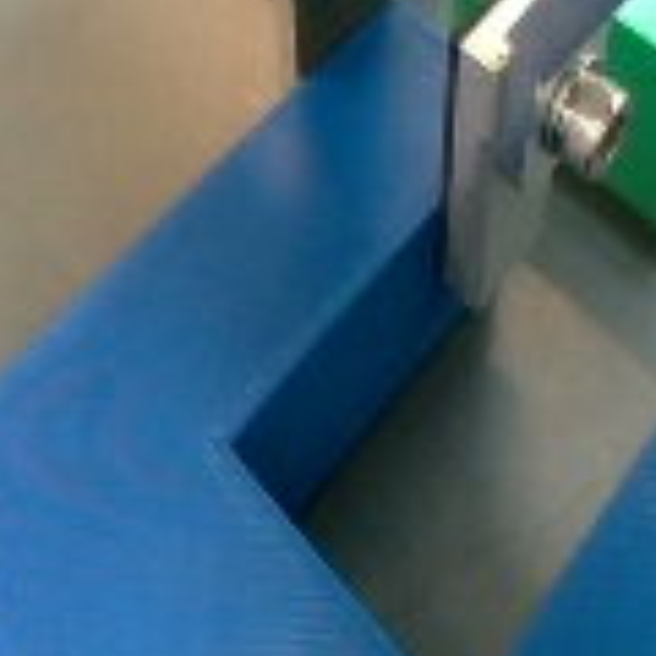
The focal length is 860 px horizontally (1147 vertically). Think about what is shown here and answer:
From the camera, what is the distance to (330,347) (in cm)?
13.1

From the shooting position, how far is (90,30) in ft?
0.65

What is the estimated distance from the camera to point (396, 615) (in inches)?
5.33

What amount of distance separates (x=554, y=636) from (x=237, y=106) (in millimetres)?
114

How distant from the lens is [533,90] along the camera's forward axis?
0.12 metres

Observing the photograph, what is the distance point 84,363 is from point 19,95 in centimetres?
8.6

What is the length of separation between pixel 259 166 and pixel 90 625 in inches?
2.45

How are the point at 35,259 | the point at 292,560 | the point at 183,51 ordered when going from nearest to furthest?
the point at 292,560
the point at 35,259
the point at 183,51

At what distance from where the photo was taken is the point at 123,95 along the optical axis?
0.19m

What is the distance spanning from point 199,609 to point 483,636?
0.160 ft

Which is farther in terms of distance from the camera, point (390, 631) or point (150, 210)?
point (150, 210)

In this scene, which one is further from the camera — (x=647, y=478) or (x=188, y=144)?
(x=188, y=144)

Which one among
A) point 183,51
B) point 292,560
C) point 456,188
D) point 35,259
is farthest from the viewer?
point 183,51

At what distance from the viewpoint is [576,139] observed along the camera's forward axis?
0.400 feet

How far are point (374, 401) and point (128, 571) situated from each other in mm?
52

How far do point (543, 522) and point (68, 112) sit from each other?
0.12 metres

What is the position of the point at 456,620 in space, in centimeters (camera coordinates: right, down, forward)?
(2.1, 3.5, 13.4)

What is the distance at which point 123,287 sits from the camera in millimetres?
131

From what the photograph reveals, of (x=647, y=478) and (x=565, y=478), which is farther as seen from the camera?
(x=565, y=478)

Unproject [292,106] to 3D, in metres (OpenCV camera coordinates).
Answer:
(-0.006, -0.029, 0.148)

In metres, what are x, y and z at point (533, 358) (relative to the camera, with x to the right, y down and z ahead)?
(0.038, 0.004, 0.155)

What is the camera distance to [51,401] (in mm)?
122

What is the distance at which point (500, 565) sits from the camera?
0.452 ft
